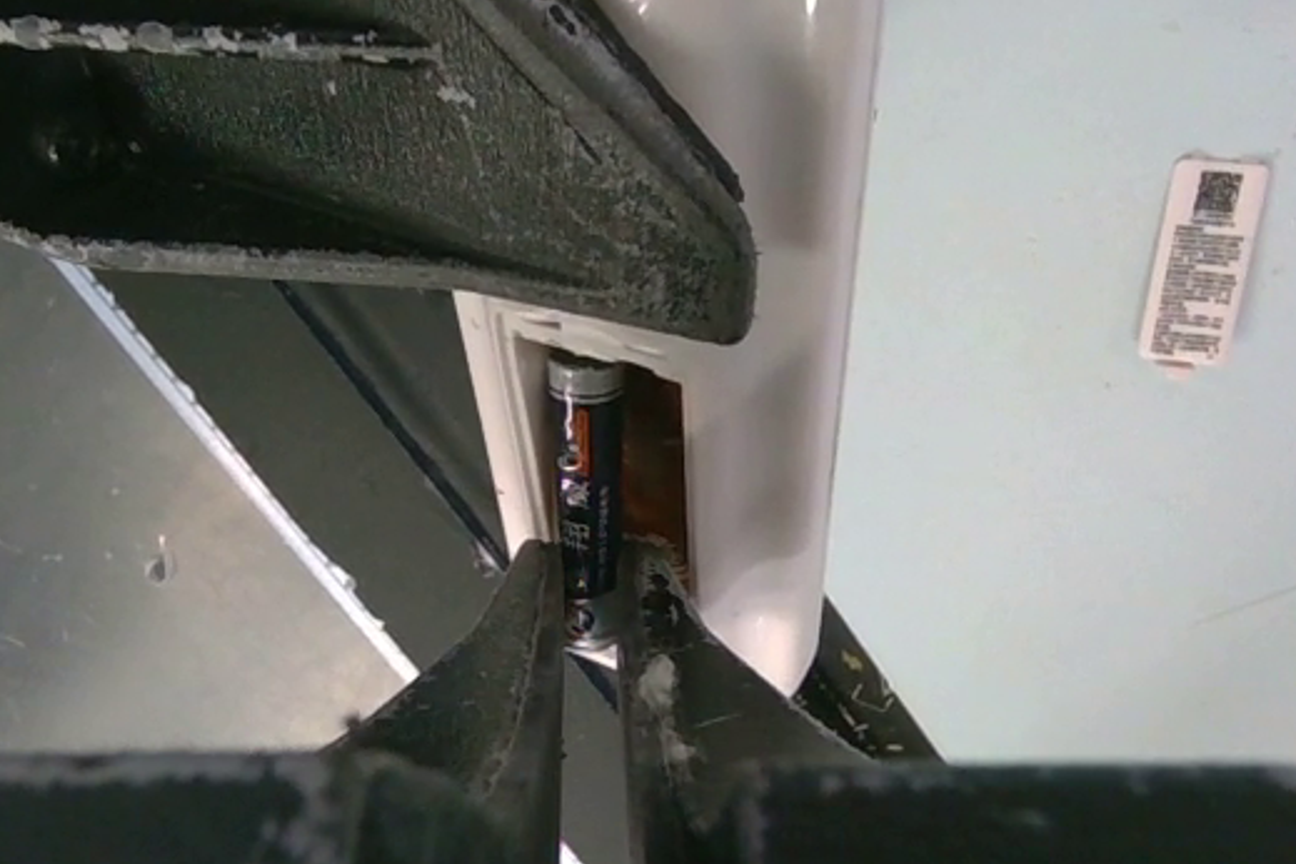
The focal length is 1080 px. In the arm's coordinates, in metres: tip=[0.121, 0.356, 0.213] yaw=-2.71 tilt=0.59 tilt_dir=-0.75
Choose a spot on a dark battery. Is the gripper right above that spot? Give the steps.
Dark battery: pixel (585, 383)
Going straight down, the gripper lands at: (754, 274)
Gap right in the picture ~ 0.002 m
Gap up in the picture ~ 0.028 m (measured parallel to the ground, though from here the point appears below the landing spot)
Picture right, in the arm's axes = (cos(yaw), sin(yaw)) = (cos(-2.71), sin(-2.71)) = (-0.908, -0.418)
Picture up, in the arm's axes = (-sin(yaw), cos(yaw)) = (0.418, -0.908)
Move = gap right * picture right + gap up * picture up = 0.002 * (-0.908, -0.418) + 0.028 * (0.418, -0.908) = (0.010, -0.026) m
Goal = tip + move = (0.121, 0.356) + (0.010, -0.026) = (0.131, 0.330) m
Length of the move = sqrt(0.010**2 + (-0.026)**2) = 0.028 m
Lined up (within 0.02 m)? 0.028 >= 0.02, so no
